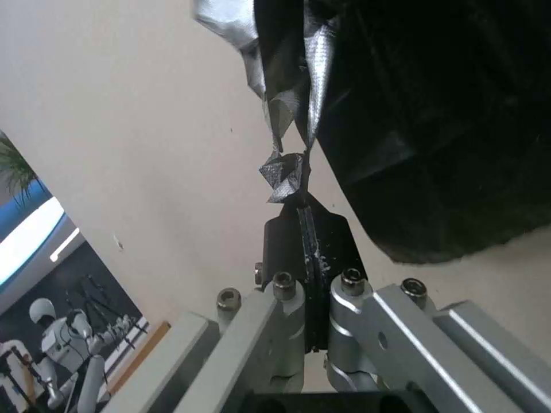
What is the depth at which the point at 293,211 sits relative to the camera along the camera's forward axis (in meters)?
0.14

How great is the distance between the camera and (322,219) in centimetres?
13.6

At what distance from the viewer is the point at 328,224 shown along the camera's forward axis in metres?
0.13
